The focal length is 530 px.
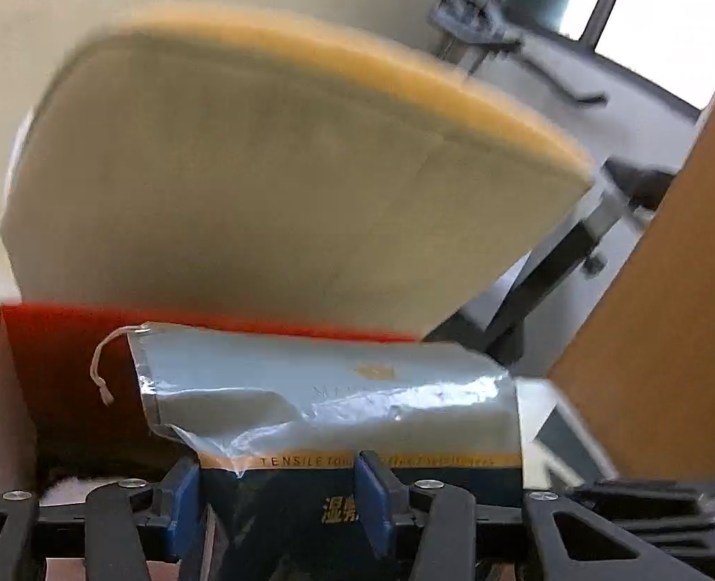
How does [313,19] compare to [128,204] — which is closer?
[128,204]

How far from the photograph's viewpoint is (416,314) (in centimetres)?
49.2

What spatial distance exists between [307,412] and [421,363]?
0.178 ft

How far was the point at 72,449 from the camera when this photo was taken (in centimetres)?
32.4

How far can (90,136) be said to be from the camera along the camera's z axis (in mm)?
258

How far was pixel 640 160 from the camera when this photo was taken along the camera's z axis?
117.4 centimetres

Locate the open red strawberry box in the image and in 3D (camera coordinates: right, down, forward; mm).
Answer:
[8,397], at (-201, 60, 252)

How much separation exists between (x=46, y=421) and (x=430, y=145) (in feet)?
1.046

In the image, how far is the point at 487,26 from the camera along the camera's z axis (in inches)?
52.73

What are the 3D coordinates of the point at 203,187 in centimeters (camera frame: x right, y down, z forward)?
(-8.9, -6.2, 29.6)

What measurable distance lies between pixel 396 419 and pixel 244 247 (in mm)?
207

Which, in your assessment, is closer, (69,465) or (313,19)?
(69,465)

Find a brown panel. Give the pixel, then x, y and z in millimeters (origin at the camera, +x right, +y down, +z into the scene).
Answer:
(711, 285), at (465, -18, 571)

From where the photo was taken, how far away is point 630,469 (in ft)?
2.086

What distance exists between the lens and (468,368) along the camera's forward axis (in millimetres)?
199

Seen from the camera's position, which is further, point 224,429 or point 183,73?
point 183,73

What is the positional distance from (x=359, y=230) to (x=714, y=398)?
1.749 feet

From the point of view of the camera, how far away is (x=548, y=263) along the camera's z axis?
1.141 meters

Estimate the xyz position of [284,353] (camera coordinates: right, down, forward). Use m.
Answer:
(-0.024, 0.021, 0.172)
